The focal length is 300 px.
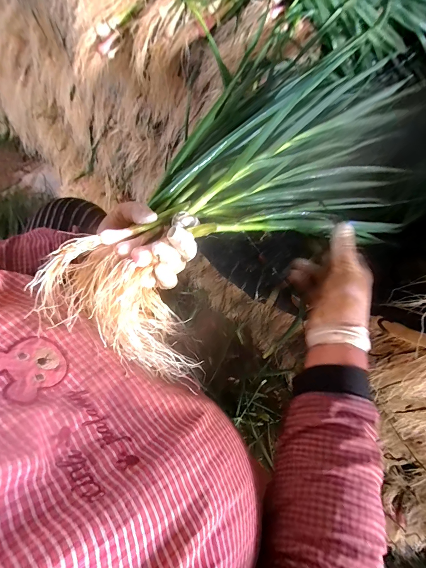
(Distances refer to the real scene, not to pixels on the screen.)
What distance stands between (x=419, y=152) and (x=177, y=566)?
750 mm

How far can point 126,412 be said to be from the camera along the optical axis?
0.233 meters

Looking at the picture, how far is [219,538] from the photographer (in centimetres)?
20.1

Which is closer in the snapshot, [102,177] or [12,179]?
[102,177]

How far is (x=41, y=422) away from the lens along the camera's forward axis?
0.193m

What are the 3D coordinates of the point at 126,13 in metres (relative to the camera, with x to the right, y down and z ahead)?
(-0.132, -0.415, 0.470)

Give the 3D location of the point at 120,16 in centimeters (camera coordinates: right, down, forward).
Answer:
(-14.1, -40.8, 46.7)

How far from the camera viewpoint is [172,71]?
53.4 centimetres

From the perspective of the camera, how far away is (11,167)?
1.140m

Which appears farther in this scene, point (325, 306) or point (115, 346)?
point (325, 306)

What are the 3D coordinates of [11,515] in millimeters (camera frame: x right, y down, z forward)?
(-107, 122, 157)

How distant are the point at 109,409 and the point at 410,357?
388 millimetres

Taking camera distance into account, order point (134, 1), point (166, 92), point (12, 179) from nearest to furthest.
1. point (134, 1)
2. point (166, 92)
3. point (12, 179)

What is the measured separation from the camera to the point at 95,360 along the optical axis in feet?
0.789

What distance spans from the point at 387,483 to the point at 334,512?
0.488 m

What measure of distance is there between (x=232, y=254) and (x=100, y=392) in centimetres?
35.4

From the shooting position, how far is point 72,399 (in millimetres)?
222

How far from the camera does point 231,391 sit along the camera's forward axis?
0.844 metres

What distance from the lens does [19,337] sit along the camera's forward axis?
23.4cm

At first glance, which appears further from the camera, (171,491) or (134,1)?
(134,1)

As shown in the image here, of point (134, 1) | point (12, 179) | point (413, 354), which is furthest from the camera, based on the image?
point (12, 179)

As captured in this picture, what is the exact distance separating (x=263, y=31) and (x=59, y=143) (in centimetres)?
63.6

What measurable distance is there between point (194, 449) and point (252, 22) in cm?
53.8
